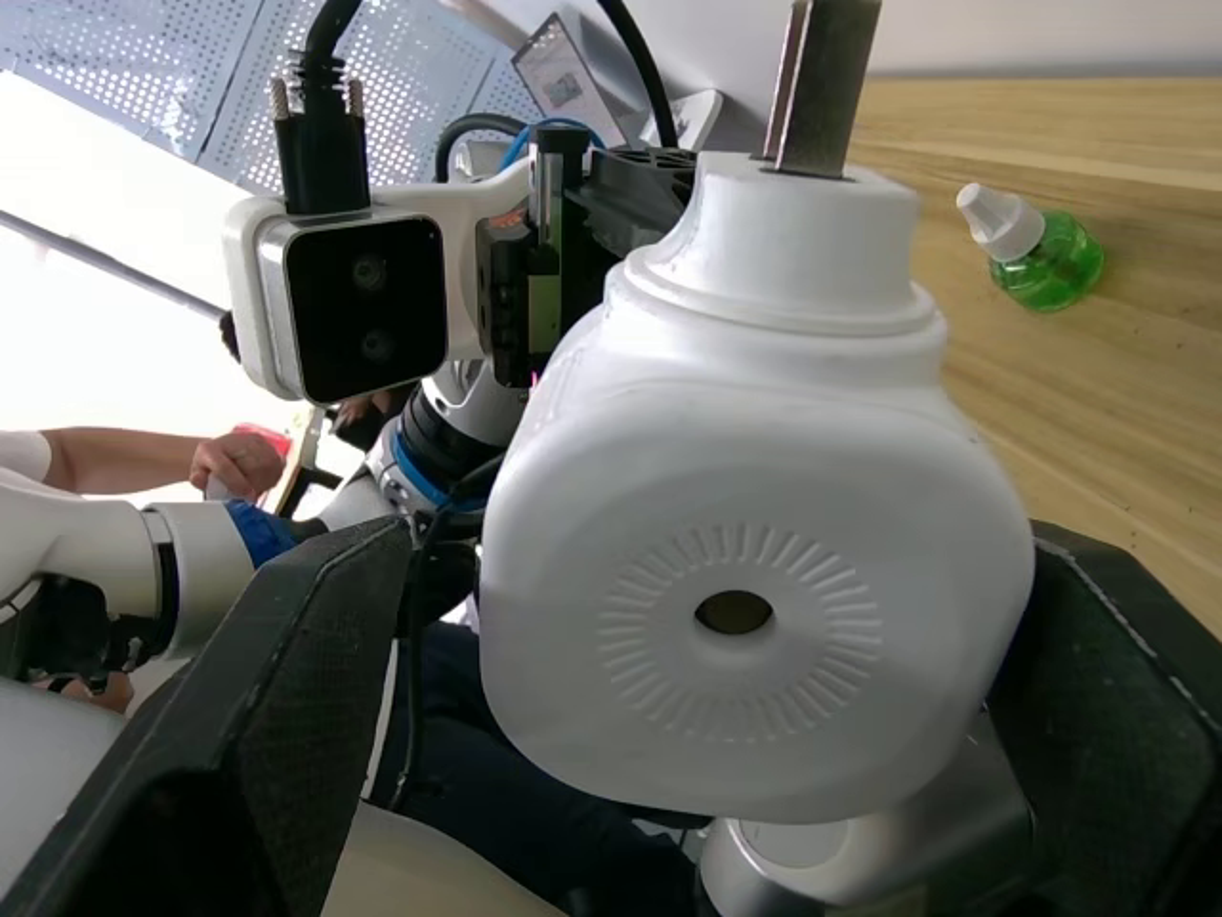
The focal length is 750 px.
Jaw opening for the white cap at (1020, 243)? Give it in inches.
1.2 in
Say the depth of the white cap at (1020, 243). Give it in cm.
36.6 cm
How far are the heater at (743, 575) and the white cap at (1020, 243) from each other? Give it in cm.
36.5 cm
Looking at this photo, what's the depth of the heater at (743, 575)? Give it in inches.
3.1 in
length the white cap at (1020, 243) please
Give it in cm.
4.6 cm
